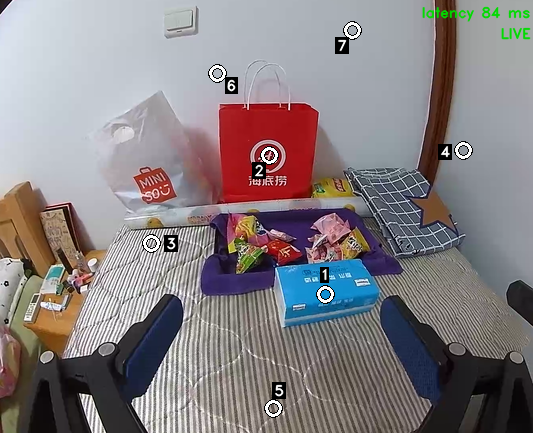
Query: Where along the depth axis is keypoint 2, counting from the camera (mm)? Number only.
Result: 579
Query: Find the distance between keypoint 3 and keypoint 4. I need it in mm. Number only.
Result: 928
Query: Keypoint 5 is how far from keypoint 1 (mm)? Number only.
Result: 181
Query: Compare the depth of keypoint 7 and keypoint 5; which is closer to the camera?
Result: keypoint 5
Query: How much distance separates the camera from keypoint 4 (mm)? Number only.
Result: 567
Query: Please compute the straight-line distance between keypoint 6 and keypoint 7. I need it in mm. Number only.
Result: 399
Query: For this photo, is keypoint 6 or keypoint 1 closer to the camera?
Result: keypoint 1
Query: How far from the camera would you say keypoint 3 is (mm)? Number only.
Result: 535
